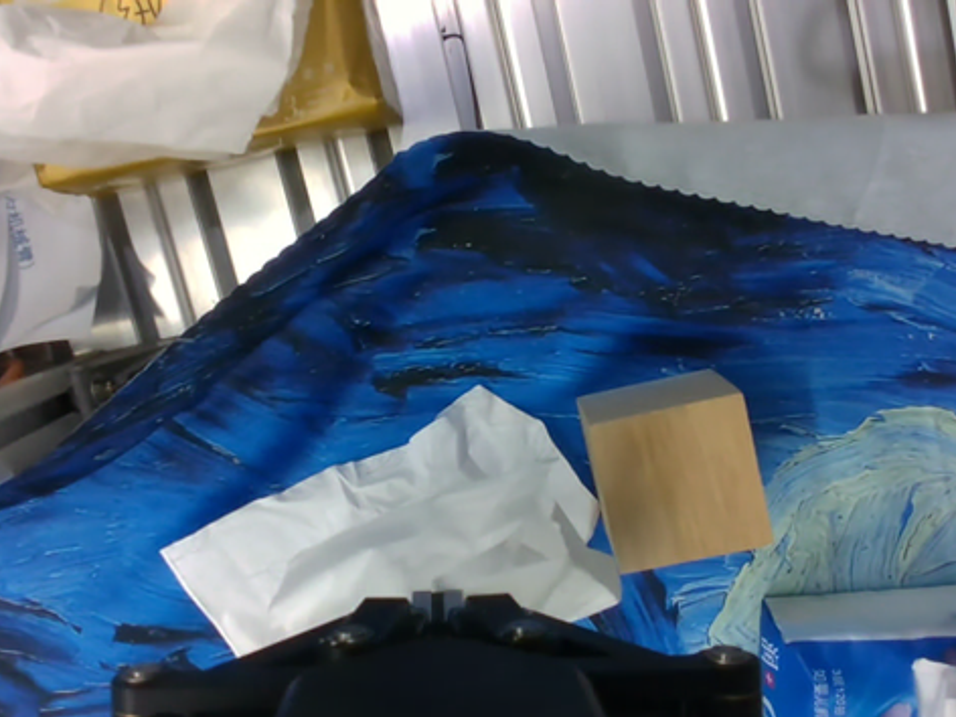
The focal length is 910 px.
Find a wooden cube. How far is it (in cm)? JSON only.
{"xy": [671, 476], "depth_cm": 34.4}
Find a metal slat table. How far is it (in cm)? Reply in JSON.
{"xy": [713, 59], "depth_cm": 37.9}
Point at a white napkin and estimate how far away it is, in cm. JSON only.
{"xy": [406, 521], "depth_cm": 39.6}
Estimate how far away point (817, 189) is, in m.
0.36
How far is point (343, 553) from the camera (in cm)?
39.8
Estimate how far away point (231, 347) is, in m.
0.35
